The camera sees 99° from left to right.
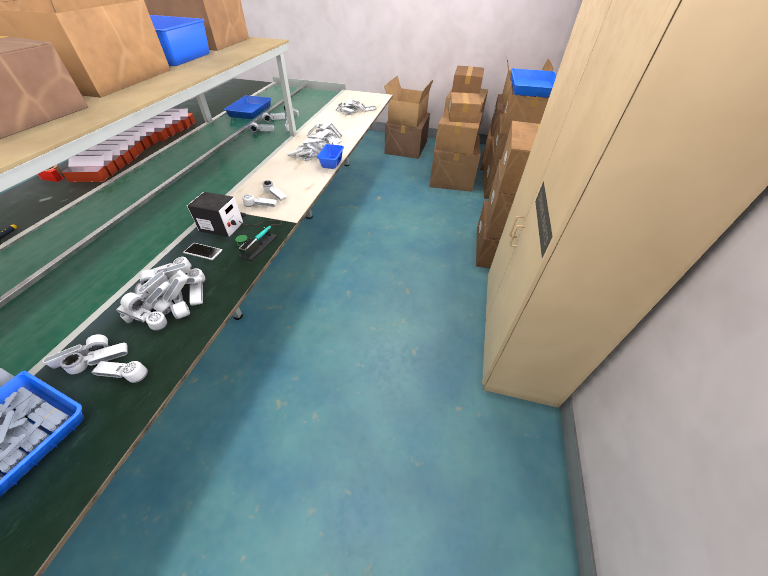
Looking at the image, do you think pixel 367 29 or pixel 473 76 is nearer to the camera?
pixel 473 76

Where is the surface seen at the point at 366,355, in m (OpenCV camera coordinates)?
(-0.108, 0.415, 2.037)

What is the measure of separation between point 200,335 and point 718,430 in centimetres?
161.1

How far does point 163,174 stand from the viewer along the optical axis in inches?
79.88

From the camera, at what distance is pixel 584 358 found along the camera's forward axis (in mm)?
1493

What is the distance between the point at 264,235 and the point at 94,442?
995 mm

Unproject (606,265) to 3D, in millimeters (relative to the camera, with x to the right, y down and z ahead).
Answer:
(762, -77, 1134)

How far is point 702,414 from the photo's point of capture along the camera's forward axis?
0.94m

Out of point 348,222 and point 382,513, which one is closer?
point 382,513

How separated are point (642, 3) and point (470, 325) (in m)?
1.70

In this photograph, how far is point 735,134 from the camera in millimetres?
798

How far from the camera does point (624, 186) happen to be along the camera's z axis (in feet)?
3.09

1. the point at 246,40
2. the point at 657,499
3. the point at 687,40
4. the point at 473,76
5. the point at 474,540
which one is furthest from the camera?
the point at 473,76

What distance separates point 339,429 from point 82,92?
1843 mm

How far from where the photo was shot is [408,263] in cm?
262.4

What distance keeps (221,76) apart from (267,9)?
10.021 feet

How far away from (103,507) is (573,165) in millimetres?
2341

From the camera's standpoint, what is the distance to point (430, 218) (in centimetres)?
305.6

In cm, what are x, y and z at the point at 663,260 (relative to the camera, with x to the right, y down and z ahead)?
(90.3, -8.9, 107.0)

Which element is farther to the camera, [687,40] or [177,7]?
[177,7]

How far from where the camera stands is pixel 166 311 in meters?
1.26

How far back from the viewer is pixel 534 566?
136.2 centimetres

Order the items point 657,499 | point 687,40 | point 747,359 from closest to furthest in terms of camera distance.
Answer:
point 687,40 < point 747,359 < point 657,499
